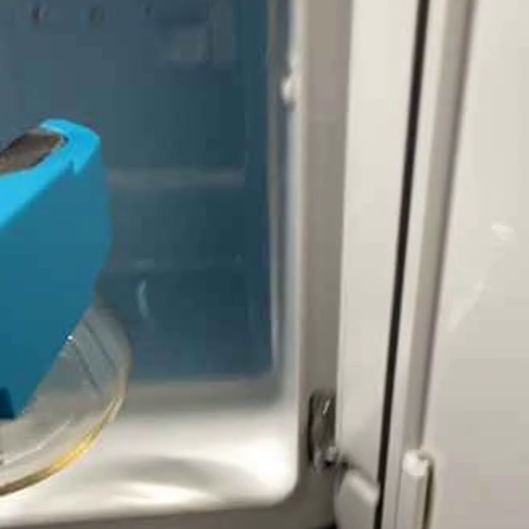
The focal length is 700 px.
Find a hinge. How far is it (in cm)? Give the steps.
Position in the image: (322, 447)
Edge pixels: (318, 390), (324, 467)
Size in the image = sqrt((324 - 318)^2 + (467 - 390)^2) = 77 px
Real size ≈ 3.0 cm
Distance = focal length * real size / size in the image = 700 * 3.0 / 77 = 27.3 cm
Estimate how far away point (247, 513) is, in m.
0.28
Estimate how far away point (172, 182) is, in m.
0.43
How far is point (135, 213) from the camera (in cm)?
44.0
